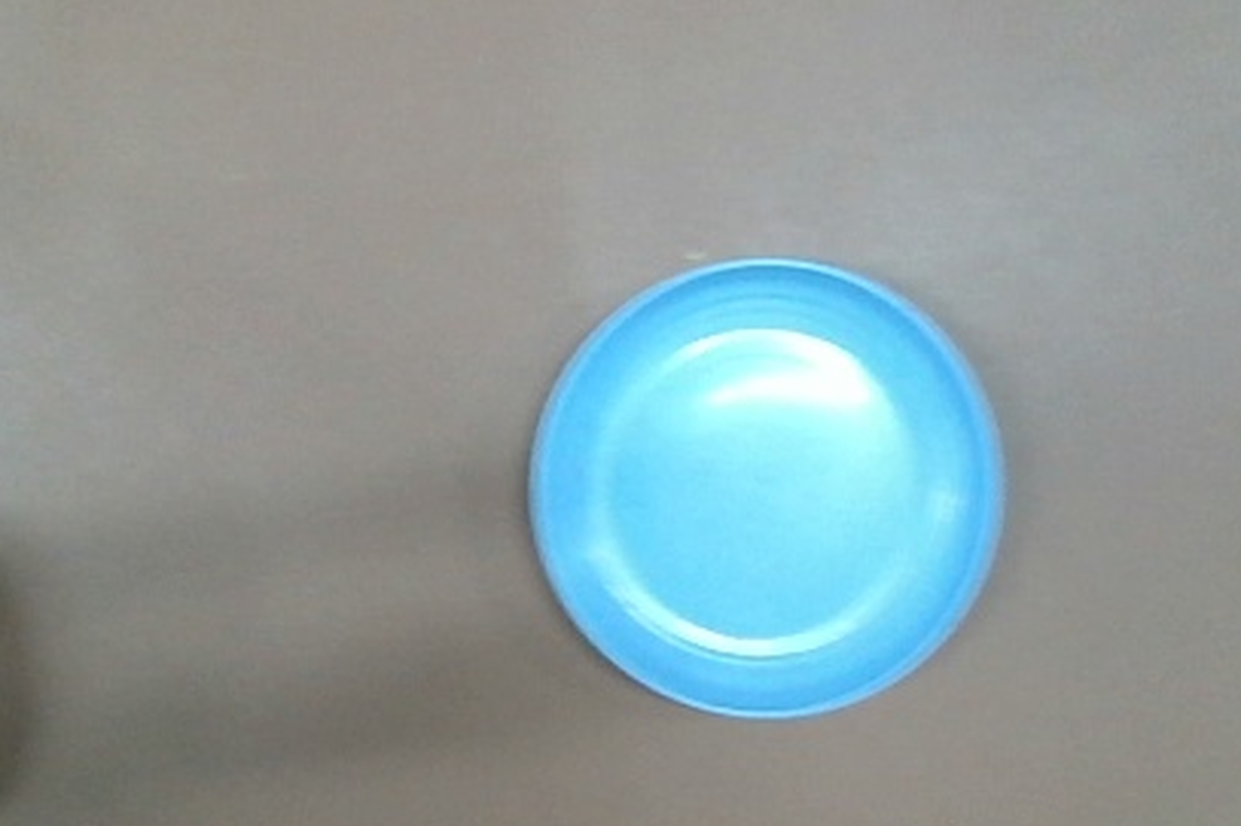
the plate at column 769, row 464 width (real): 202 mm
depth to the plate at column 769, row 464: 522 mm
